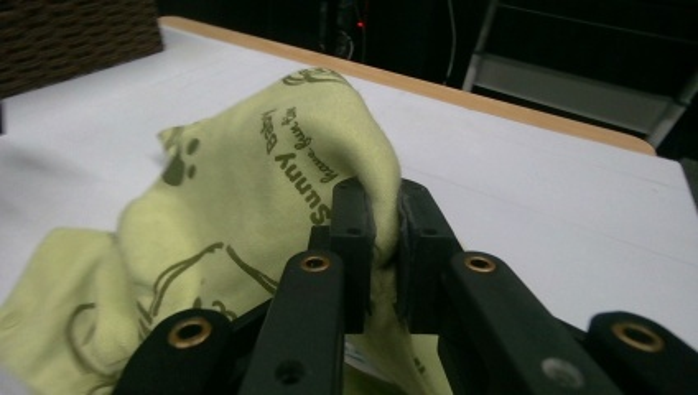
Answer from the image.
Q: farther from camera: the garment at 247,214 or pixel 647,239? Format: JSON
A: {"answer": "pixel 647,239"}
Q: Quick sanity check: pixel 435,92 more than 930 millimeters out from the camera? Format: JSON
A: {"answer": false}
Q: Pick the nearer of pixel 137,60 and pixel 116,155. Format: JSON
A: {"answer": "pixel 116,155"}
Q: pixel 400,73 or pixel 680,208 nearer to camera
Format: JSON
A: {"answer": "pixel 680,208"}
